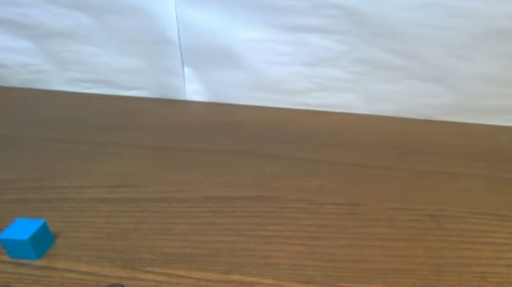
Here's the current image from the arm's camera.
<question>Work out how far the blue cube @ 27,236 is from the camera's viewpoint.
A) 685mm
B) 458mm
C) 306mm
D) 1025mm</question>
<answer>C) 306mm</answer>
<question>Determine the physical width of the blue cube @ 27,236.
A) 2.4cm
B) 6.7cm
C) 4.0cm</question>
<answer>C) 4.0cm</answer>
